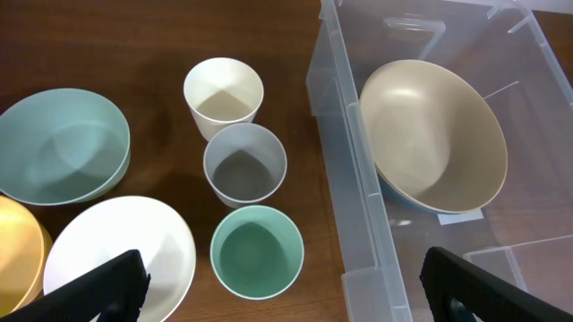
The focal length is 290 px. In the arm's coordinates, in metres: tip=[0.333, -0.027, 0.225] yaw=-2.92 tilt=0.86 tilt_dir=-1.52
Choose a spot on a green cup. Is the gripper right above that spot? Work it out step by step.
Green cup: at (257, 250)
Spot straight below the gripper: (243, 275)
Error right in the picture ≈ 0.014 m
Error up in the picture ≈ 0.025 m
Picture right, in the arm's axes = (cos(yaw), sin(yaw)) = (cos(-2.92), sin(-2.92)) = (-0.976, -0.220)
Picture up, in the arm's axes = (-sin(yaw), cos(yaw)) = (0.220, -0.976)
Move = error right × picture right + error up × picture up = 0.014 × (-0.976, -0.220) + 0.025 × (0.220, -0.976) = (-0.008, -0.027) m
Goal = tip + move = (0.333, -0.027) + (-0.008, -0.027) = (0.325, -0.054) m
Distance to move = √((-0.008)² + (-0.027)²) = 0.028 m
Lined up (within 0.02 m)? 0.028 ≥ 0.02, so no
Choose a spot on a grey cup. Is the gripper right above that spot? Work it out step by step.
Grey cup: at (245, 165)
Spot straight below the gripper: (243, 275)
Error right in the picture ≈ -0.005 m
Error up in the picture ≈ 0.121 m
Picture right, in the arm's axes = (cos(yaw), sin(yaw)) = (cos(-2.92), sin(-2.92)) = (-0.976, -0.220)
Picture up, in the arm's axes = (-sin(yaw), cos(yaw)) = (0.220, -0.976)
Move = error right × picture right + error up × picture up = -0.005 × (-0.976, -0.220) + 0.121 × (0.220, -0.976) = (0.032, -0.117) m
Goal = tip + move = (0.333, -0.027) + (0.032, -0.117) = (0.365, -0.144) m
Distance to move = √(0.032² + (-0.117)²) = 0.121 m
Lined up (within 0.02 m)? 0.121 ≥ 0.02, so no
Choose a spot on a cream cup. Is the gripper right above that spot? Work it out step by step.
Cream cup: at (224, 94)
Spot straight below the gripper: (243, 275)
Error right in the picture ≈ -0.037 m
Error up in the picture ≈ 0.200 m
Picture right, in the arm's axes = (cos(yaw), sin(yaw)) = (cos(-2.92), sin(-2.92)) = (-0.976, -0.220)
Picture up, in the arm's axes = (-sin(yaw), cos(yaw)) = (0.220, -0.976)
Move = error right × picture right + error up × picture up = -0.037 × (-0.976, -0.220) + 0.200 × (0.220, -0.976) = (0.080, -0.187) m
Goal = tip + move = (0.333, -0.027) + (0.080, -0.187) = (0.413, -0.214) m
Distance to move = √(0.080² + (-0.187)²) = 0.203 m
Lined up (within 0.02 m)? 0.203 ≥ 0.02, so no
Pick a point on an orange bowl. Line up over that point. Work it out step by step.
Orange bowl: at (18, 255)
Spot straight below the gripper: (243, 275)
Error right in the picture ≈ -0.210 m
Error up in the picture ≈ 0.014 m
Picture right, in the arm's axes = (cos(yaw), sin(yaw)) = (cos(-2.92), sin(-2.92)) = (-0.976, -0.220)
Picture up, in the arm's axes = (-sin(yaw), cos(yaw)) = (0.220, -0.976)
Move = error right × picture right + error up × picture up = -0.210 × (-0.976, -0.220) + 0.014 × (0.220, -0.976) = (0.208, 0.033) m
Goal = tip + move = (0.333, -0.027) + (0.208, 0.033) = (0.541, 0.006) m
Distance to move = √(0.208² + 0.033²) = 0.211 m
Lined up already (within 0.02 m)? 0.211 ≥ 0.02, so no
